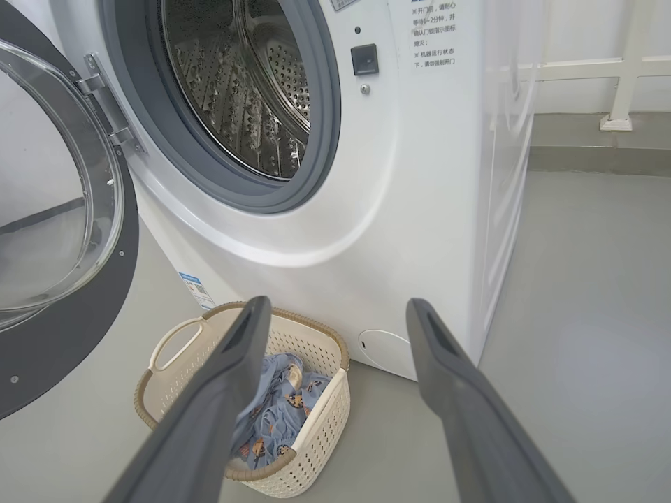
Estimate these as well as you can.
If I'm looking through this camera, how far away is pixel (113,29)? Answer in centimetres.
37.8 centimetres
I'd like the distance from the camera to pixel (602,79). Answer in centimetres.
89.2 centimetres
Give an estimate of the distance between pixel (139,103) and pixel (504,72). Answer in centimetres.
42.1 centimetres
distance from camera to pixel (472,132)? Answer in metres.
0.252 metres
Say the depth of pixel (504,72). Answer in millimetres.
285 millimetres
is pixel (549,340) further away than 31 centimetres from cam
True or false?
true
